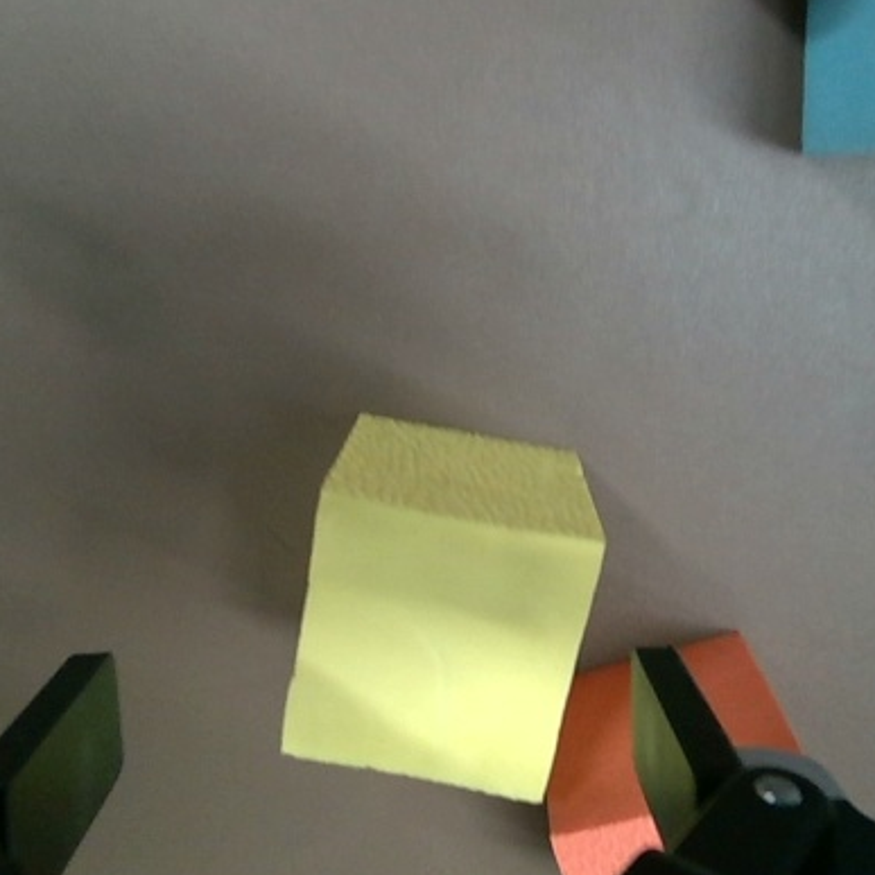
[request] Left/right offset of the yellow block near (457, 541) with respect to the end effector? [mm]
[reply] right 16 mm
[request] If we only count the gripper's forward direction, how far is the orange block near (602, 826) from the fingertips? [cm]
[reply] 1.7 cm
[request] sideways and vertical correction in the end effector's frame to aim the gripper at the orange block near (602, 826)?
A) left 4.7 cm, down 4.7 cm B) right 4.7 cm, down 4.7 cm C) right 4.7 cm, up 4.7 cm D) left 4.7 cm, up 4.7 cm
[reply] B
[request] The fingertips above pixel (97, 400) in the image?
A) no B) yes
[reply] A
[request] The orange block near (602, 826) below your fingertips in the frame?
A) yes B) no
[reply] A
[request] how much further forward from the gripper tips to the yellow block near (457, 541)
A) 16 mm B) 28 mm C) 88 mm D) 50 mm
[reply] A
